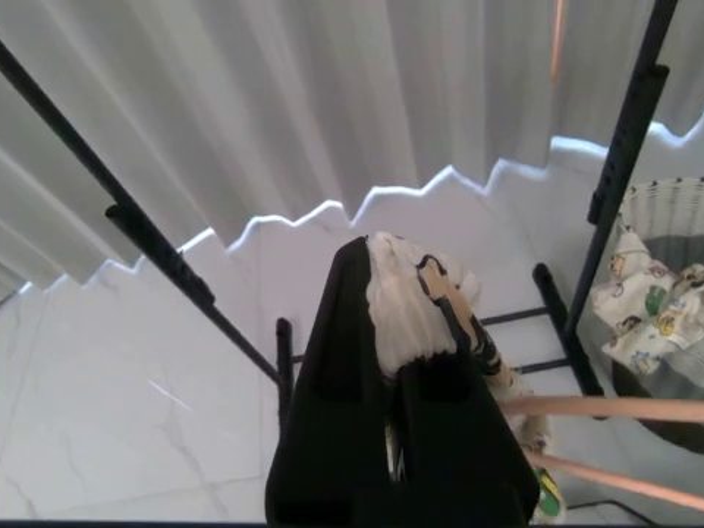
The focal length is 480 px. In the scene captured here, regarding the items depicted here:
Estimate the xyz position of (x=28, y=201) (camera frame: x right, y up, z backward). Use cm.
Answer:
(-92.4, 17.8, -130.9)

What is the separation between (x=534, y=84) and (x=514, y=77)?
59mm

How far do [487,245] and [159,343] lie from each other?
3.313 ft

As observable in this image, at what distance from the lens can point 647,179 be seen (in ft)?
4.539

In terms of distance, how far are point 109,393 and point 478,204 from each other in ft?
4.020

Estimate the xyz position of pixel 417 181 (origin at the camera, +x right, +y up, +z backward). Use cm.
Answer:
(20.3, 25.6, -148.7)

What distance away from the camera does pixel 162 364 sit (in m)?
1.358

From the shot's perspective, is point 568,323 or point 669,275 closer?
point 669,275

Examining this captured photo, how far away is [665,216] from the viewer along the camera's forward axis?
2.924ft

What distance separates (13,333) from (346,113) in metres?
1.307

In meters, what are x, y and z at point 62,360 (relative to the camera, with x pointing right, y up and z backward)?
(-0.906, -0.302, -1.435)

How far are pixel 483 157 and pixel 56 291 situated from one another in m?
1.465

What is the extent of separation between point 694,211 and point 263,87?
0.954 meters

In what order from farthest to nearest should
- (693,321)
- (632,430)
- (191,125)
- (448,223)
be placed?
(448,223) → (191,125) → (632,430) → (693,321)

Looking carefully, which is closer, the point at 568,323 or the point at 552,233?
the point at 568,323

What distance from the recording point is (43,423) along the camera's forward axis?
4.353 ft

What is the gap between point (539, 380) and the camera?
1.128 metres

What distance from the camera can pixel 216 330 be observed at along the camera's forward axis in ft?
4.550

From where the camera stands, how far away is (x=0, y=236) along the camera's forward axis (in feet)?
4.576

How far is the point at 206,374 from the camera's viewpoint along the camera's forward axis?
4.311 ft

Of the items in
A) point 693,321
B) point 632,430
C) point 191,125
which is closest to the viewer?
point 693,321

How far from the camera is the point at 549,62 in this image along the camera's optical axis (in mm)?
1179

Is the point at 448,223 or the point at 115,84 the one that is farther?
the point at 448,223
